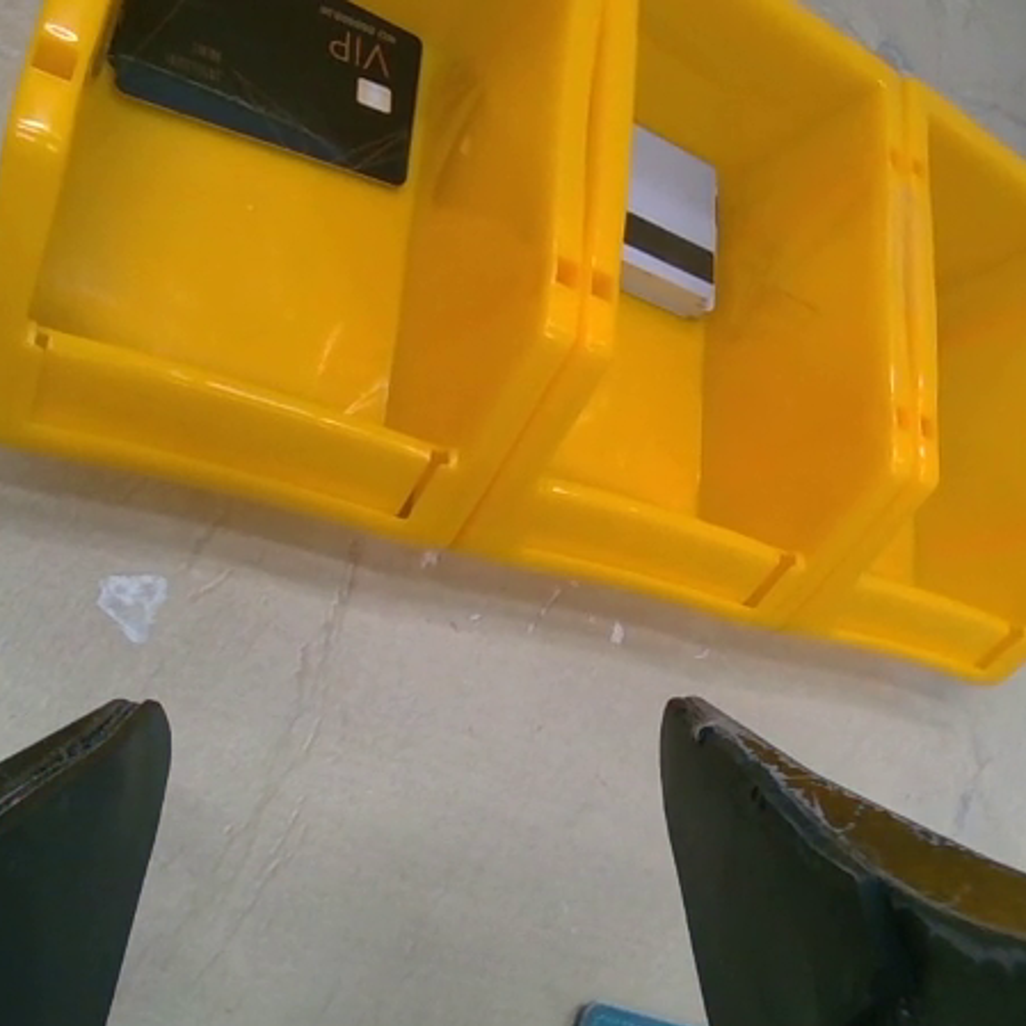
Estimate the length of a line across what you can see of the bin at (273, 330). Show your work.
Real size ≈ 12.3 cm
Opposite edges: (2, 158), (592, 289)
Size in the image = sqrt((592 - 2)^2 + (289 - 158)^2) = 604 px
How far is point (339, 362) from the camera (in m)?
0.277
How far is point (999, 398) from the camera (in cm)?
37.8
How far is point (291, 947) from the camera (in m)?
0.245
